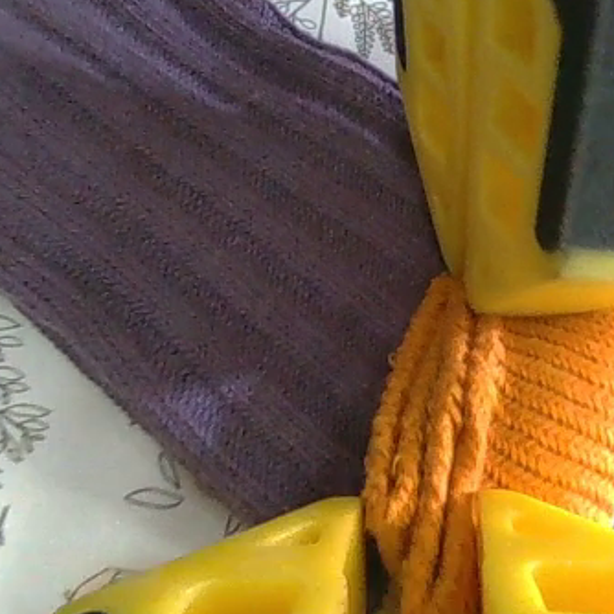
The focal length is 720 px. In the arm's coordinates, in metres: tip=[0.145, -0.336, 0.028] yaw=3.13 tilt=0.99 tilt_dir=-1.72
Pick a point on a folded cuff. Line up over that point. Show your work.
Folded cuff: at (497, 432)
Where the gripper would land: (415, 529)
Error right in the image ~ 0.011 m
Error up in the image ~ 0.012 m
Image right, in the arm's axes = (cos(yaw), sin(yaw)) = (cos(3.13), sin(3.13)) = (-1.000, 0.012)
Image up, in the arm's axes = (-sin(yaw), cos(yaw)) = (-0.012, -1.000)
Move = error right * image right + error up * image up = 0.011 * (-1.000, 0.012) + 0.012 * (-0.012, -1.000) = (-0.011, -0.012) m
Target = tip + move = (0.145, -0.336) + (-0.011, -0.012) = (0.134, -0.348) m
Length of the move = sqrt((-0.011)**2 + (-0.012)**2) = 0.016 m
Lined up to begin with (within 0.02 m)? 0.016 < 0.02, so yes
